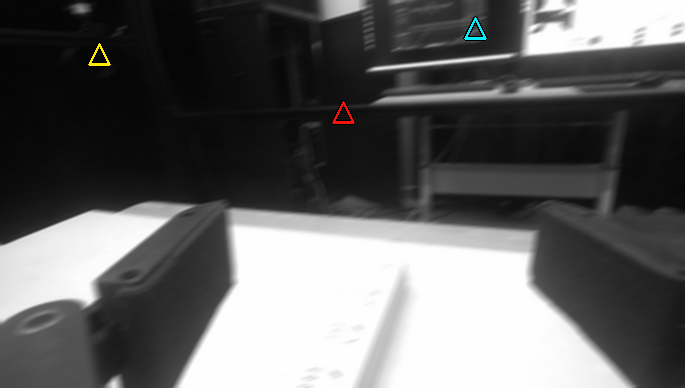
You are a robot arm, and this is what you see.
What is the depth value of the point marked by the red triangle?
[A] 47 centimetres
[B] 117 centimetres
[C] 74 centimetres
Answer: [B]
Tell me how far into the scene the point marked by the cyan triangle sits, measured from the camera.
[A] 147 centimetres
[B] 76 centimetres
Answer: [A]
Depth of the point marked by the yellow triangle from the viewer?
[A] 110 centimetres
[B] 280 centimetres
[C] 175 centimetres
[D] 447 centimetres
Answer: [A]
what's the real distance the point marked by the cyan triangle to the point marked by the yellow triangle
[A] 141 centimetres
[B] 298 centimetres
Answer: [A]
